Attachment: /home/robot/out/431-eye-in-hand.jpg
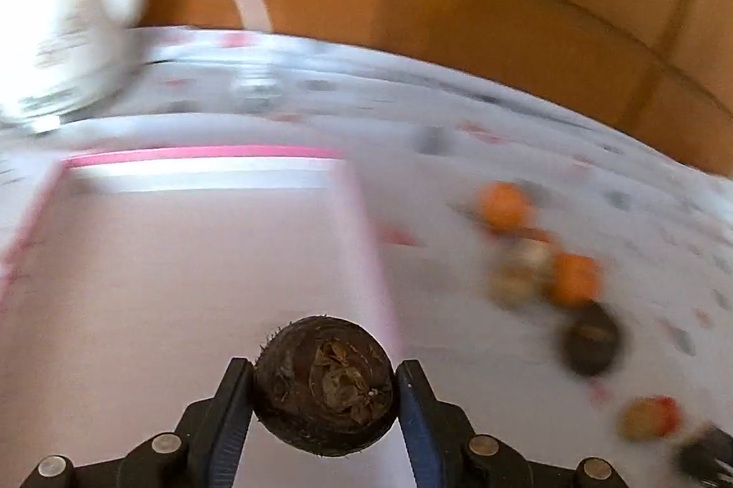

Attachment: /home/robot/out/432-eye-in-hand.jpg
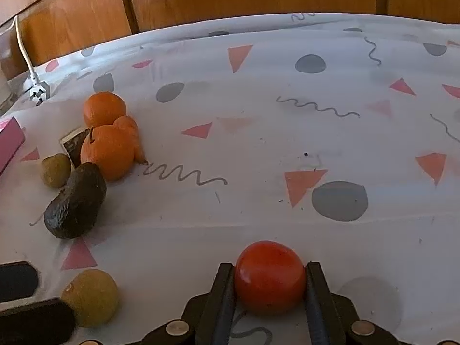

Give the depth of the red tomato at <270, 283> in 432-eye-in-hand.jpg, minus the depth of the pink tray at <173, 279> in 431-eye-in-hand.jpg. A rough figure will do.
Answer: -9 centimetres
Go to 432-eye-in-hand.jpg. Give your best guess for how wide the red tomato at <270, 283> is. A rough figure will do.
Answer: 3 centimetres
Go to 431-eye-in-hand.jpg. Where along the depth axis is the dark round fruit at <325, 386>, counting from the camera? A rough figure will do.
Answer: 10 centimetres
